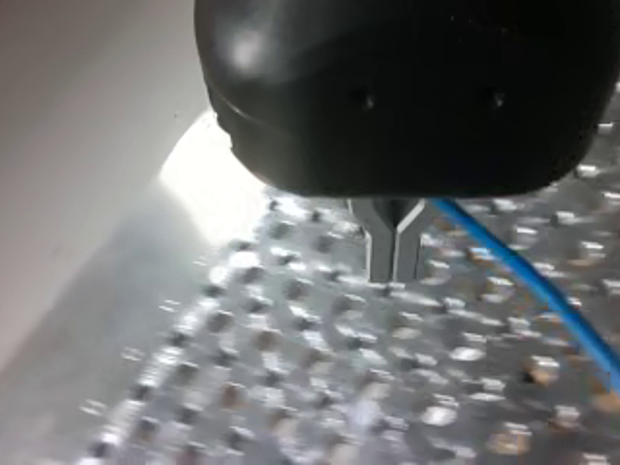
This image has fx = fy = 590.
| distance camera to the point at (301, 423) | 17 cm |
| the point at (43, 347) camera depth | 22 cm |
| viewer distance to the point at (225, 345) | 19 cm |
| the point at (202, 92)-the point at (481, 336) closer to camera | The point at (481, 336) |
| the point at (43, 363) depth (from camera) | 22 cm |
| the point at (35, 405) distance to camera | 21 cm |
